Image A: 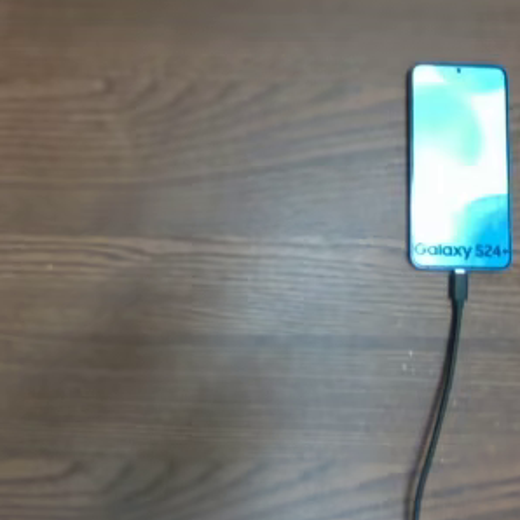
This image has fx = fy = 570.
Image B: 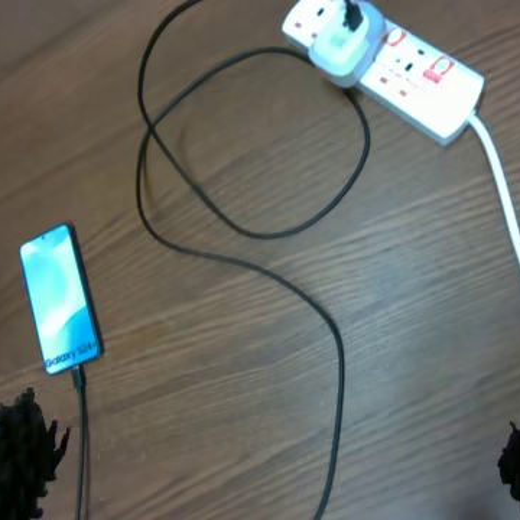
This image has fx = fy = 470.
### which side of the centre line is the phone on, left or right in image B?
left

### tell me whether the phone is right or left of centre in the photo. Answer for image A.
right

